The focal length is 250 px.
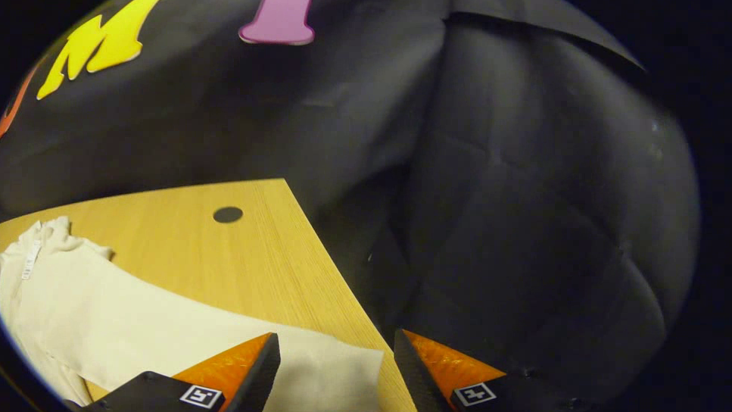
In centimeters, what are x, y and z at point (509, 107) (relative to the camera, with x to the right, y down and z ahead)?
(30.1, -23.8, 40.1)

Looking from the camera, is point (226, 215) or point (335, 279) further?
point (226, 215)

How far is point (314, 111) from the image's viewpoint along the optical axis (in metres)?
0.52

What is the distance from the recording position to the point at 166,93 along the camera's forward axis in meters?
0.32

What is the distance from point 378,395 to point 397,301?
1.837 ft

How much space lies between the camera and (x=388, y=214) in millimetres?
766

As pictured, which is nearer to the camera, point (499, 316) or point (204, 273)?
point (204, 273)

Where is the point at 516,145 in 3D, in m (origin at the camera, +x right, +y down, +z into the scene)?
(0.300, -0.141, 0.402)

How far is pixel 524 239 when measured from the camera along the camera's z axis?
1.287 feet

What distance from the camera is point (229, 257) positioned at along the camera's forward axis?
0.32 meters

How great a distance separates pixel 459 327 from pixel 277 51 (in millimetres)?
824

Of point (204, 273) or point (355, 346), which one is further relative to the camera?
point (204, 273)

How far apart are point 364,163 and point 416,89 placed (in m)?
0.28

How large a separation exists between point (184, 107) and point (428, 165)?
0.60m

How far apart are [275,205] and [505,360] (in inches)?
25.77

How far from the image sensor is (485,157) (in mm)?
466

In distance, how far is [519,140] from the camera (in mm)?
395

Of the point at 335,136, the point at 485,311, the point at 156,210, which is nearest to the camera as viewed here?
the point at 156,210

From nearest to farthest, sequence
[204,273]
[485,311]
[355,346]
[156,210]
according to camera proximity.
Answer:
1. [355,346]
2. [204,273]
3. [156,210]
4. [485,311]

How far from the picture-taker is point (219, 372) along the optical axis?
0.07m

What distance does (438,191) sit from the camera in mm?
585

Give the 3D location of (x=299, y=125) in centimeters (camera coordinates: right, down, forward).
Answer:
(-15.0, -21.8, 52.7)

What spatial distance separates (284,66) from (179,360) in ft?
1.97
